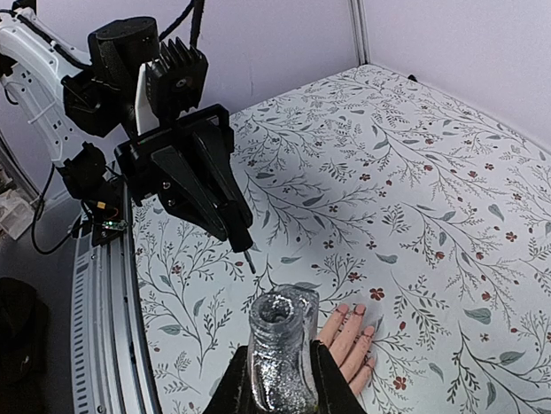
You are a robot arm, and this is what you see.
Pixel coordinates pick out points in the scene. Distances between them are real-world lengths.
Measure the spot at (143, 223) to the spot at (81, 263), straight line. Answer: 14.3 cm
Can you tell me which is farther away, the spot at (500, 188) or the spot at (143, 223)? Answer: The spot at (143, 223)
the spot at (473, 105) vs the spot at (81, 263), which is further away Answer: The spot at (473, 105)
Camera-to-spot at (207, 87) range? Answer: 70.9 cm
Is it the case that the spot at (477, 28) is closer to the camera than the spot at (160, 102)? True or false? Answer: False
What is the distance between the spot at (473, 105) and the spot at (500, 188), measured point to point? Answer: 28.1 cm
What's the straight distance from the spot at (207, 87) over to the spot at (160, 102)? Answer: 59.0 cm
